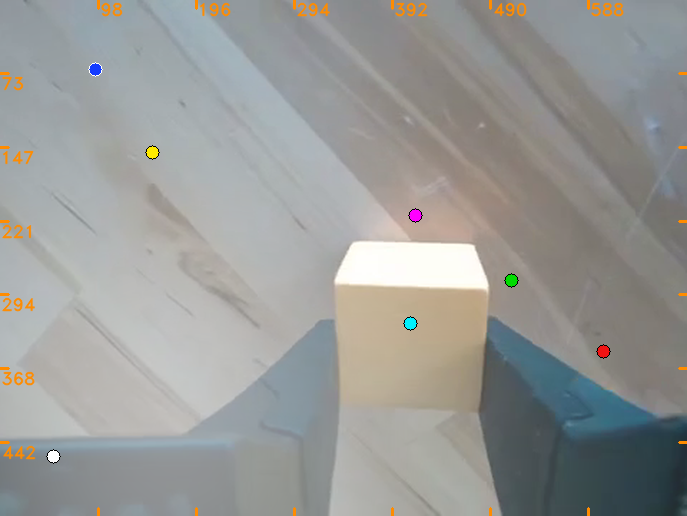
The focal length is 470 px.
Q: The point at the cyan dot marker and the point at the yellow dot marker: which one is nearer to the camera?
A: the point at the cyan dot marker
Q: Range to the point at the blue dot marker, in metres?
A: approx. 0.126 m
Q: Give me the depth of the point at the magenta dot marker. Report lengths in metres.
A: approx. 0.118 m
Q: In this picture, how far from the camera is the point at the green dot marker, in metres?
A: approx. 0.117 m
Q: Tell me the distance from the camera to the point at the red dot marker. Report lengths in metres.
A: approx. 0.117 m
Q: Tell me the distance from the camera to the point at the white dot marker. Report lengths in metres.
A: approx. 0.036 m
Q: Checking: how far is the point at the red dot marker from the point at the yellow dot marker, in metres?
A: approx. 0.131 m
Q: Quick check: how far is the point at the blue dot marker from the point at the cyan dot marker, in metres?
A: approx. 0.108 m
